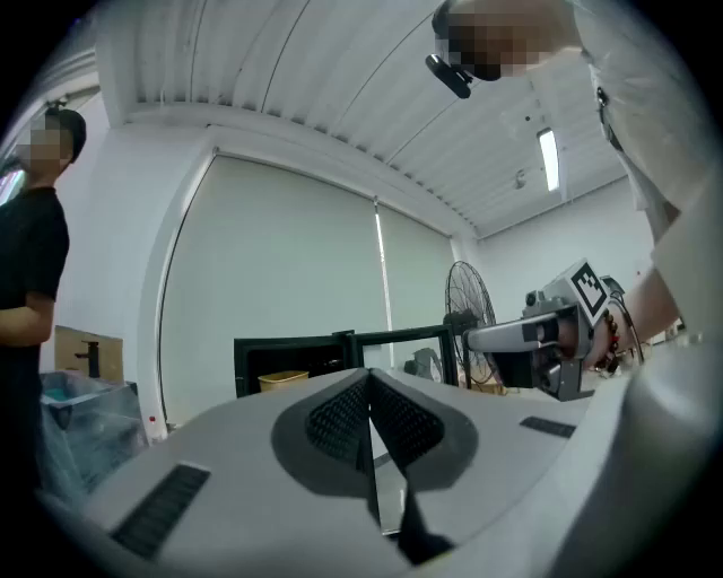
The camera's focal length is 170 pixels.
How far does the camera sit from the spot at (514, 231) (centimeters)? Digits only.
260.4
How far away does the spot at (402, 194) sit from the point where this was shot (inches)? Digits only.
77.9
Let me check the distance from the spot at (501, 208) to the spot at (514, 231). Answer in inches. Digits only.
24.4
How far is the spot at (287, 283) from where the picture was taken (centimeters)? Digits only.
115.5
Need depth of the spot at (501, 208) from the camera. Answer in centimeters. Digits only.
241.4
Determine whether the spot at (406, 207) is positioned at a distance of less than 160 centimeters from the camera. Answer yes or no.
No
